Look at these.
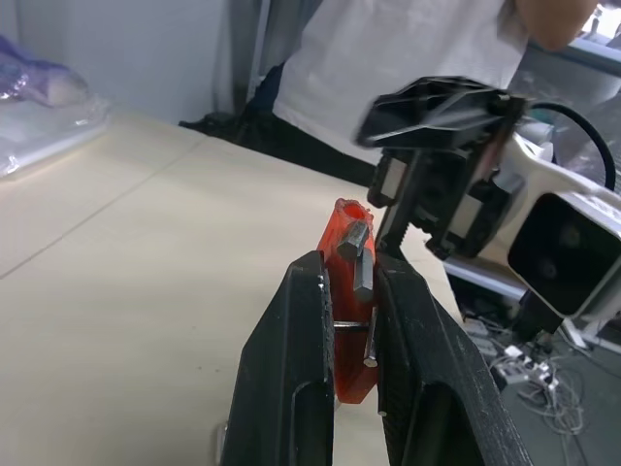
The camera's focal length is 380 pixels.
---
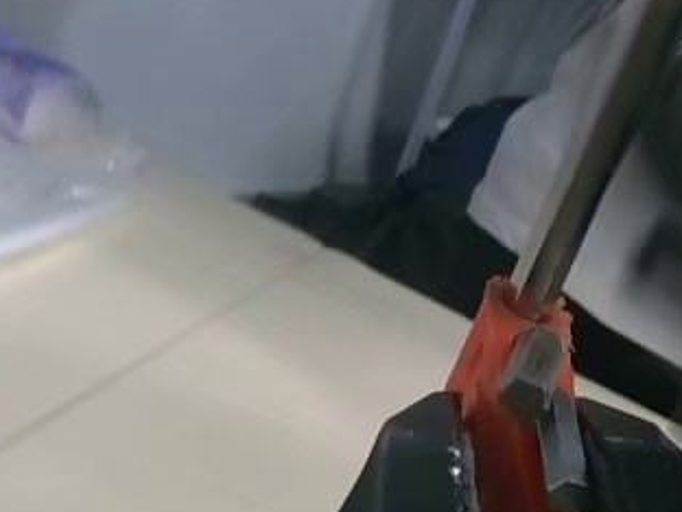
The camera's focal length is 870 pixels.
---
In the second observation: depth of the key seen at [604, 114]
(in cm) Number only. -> 8.0
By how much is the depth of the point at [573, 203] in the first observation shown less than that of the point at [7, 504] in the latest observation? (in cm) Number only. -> 17.4
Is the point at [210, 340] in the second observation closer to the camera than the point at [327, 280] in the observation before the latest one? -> Nope
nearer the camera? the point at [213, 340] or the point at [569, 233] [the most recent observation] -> point at [569, 233]
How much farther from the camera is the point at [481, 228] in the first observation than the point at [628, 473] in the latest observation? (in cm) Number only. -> 10.4
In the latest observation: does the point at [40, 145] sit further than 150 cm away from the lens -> Nope
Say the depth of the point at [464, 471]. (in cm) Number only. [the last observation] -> 7.3
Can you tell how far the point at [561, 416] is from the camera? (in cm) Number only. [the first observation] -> 121.4
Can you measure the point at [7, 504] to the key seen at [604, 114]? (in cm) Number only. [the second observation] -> 30.8
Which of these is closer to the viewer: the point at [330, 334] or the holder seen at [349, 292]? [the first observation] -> point at [330, 334]
